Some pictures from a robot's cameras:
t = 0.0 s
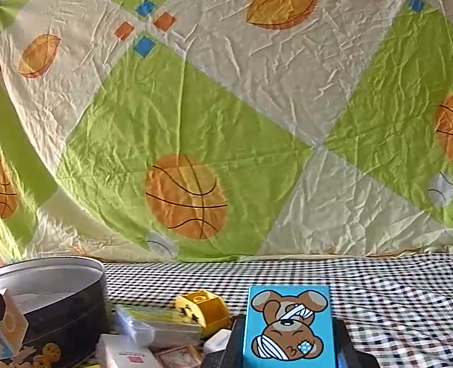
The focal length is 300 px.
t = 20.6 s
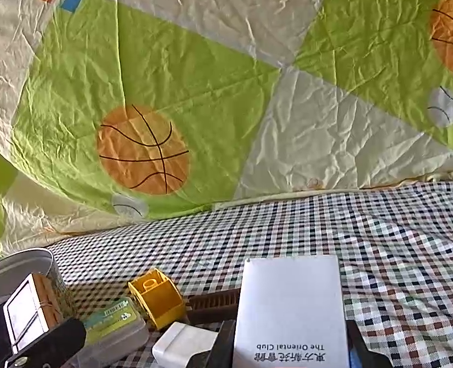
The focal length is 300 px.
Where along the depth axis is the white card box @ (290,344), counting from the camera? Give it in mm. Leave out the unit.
88
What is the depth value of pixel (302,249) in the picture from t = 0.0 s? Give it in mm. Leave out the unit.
532
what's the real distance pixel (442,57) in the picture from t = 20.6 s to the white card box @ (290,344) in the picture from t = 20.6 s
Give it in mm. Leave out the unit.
496
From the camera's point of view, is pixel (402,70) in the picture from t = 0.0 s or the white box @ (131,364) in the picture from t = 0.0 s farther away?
pixel (402,70) in the picture from t = 0.0 s
